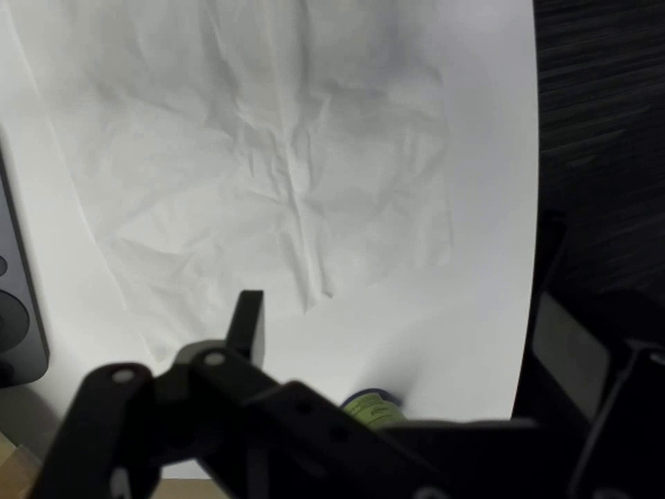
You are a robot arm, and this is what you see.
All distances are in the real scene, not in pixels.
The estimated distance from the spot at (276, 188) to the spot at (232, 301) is 73 mm.
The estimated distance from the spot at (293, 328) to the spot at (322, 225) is 71 mm.
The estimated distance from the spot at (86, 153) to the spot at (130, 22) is 63 mm.
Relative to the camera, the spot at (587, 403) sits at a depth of 134 mm.
